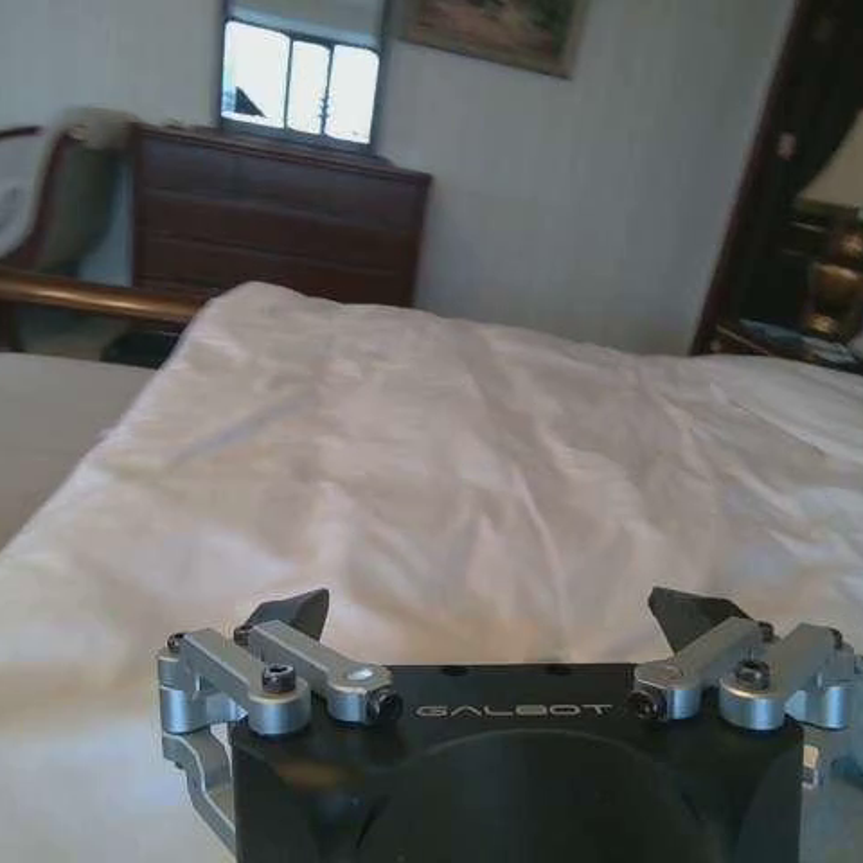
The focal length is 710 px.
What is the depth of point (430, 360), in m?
1.193
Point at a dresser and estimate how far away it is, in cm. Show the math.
Location: (229, 211)
Edge pixels: (134, 205), (419, 241)
Span in pixels = sqrt((419 - 134)^2 + (241 - 205)^2) = 287 px
Real span: about 113.0 cm
Depth = focal length * real span / span in pixels = 710 * 113.0 / 287 = 279.5 cm
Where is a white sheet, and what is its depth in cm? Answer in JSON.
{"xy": [489, 489], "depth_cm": 76.4}
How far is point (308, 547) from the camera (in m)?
0.594
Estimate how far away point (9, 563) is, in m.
0.503
